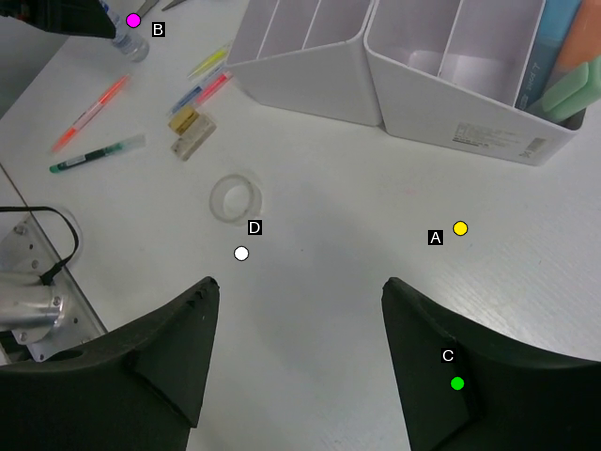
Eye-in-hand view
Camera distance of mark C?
7.8 cm or so.

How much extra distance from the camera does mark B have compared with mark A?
15.6 cm behind.

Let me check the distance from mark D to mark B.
Roughly 34.9 cm.

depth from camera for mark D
Depth: 37.8 cm.

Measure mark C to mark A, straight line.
Looks like 26.6 cm.

